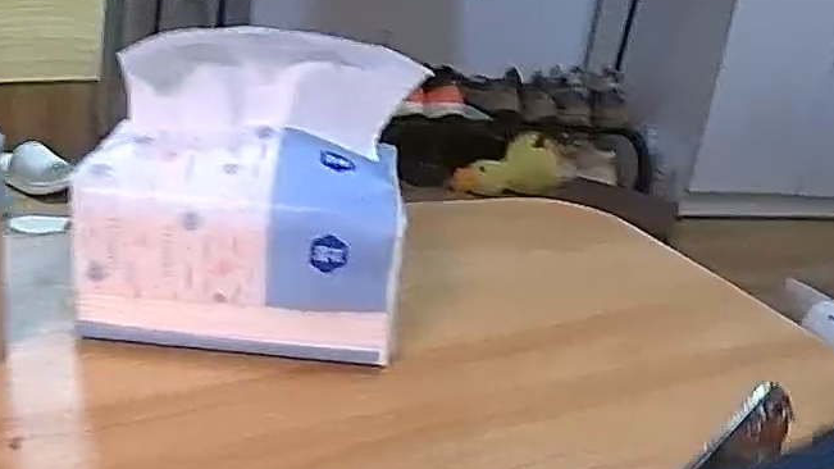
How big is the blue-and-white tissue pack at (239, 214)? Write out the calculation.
True size ≈ 11.5 cm
Edges: (226, 350), (259, 28)
Apparent size = sqrt((259 - 226)^2 + (350 - 28)^2) = 324 px
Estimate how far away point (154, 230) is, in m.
0.298
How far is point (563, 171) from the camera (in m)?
2.130
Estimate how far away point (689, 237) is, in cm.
211.9
